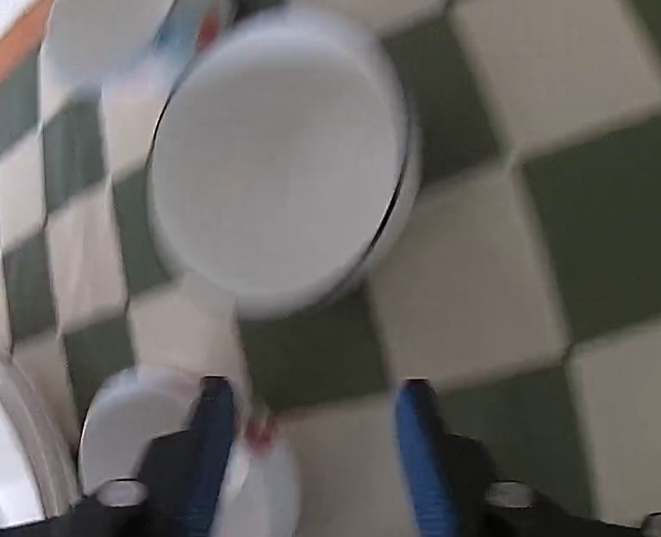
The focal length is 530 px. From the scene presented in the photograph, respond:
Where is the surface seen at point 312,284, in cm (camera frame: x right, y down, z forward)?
(-0.6, 0.5, 17.9)

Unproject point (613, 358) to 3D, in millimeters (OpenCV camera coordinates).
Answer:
(108, 35, 181)

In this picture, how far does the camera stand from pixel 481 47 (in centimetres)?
21.0

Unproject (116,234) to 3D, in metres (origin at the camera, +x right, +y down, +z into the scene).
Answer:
(-0.128, -0.020, 0.301)

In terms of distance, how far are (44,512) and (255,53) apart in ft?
0.920

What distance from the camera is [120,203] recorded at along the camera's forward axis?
30.1 centimetres

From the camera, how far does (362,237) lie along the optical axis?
17.4cm

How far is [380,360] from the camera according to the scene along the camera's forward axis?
0.735 feet

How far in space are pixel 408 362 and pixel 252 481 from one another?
8.0 centimetres

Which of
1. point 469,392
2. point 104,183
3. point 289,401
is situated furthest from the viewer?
point 104,183

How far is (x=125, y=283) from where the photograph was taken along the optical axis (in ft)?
0.970

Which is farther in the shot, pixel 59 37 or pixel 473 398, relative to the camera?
pixel 59 37

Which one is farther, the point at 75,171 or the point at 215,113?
the point at 75,171

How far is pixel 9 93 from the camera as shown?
15.01 inches

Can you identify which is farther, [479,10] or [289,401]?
[289,401]

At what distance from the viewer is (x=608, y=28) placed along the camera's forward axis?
0.184 m

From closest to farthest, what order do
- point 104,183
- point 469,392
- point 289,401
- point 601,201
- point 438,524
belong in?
point 438,524 < point 601,201 < point 469,392 < point 289,401 < point 104,183

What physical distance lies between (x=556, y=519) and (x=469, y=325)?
0.458ft

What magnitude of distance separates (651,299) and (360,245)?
11.4 cm

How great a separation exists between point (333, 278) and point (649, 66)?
0.154 metres

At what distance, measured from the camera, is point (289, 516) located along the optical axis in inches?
8.02

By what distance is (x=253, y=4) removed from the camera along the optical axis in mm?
265

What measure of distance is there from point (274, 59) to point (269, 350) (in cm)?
13.2
